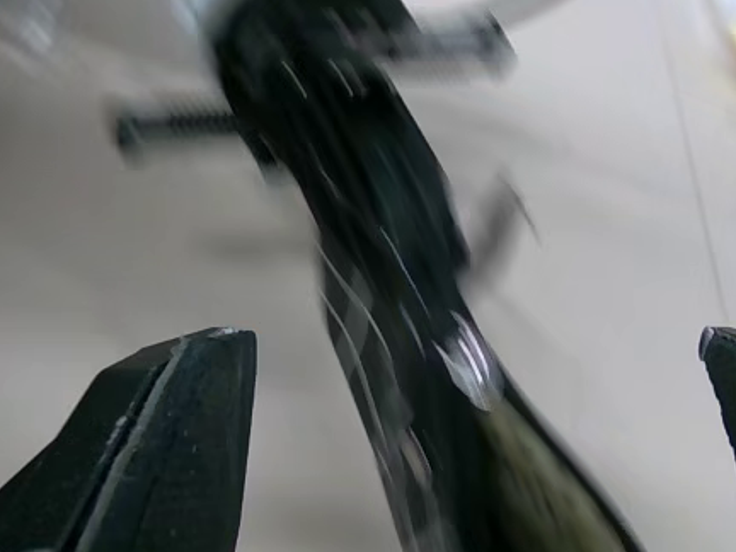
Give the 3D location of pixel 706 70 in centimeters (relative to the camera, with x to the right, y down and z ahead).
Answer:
(22.8, -13.9, 43.8)

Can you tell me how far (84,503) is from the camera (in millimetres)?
60

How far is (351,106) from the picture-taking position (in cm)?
16.5

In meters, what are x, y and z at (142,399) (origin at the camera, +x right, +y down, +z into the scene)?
(-0.024, 0.013, 0.072)

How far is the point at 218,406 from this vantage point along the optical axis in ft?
0.281

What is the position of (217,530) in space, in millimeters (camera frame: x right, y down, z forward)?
(-18, 30, 81)

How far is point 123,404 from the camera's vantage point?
71 millimetres

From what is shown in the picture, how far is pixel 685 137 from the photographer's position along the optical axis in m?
0.406

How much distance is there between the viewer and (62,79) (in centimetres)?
31.0

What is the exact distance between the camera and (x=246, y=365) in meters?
0.101

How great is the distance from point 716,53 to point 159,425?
491 millimetres

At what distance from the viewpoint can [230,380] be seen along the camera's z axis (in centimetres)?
9.2

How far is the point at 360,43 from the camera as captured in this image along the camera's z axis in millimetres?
172
